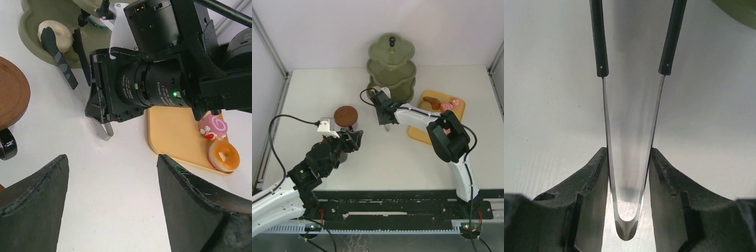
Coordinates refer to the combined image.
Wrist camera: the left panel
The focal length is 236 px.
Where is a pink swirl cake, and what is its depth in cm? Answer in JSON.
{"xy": [213, 127], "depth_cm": 51.8}
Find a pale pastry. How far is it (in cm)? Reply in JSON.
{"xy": [60, 30], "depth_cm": 45.9}
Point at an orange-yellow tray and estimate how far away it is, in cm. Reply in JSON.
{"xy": [172, 132], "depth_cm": 50.4}
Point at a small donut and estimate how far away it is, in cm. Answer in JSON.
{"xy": [223, 156], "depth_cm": 48.9}
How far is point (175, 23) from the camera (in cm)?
20.7
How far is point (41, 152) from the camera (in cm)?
35.6
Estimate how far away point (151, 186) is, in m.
0.41
